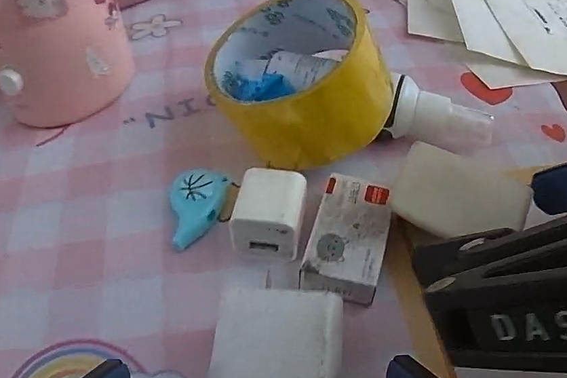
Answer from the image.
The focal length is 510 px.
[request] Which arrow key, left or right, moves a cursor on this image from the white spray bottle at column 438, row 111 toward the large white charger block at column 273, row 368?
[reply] left
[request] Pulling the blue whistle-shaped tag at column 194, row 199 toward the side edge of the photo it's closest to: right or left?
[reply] left
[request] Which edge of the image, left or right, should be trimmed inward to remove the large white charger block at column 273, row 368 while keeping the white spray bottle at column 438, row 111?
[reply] left
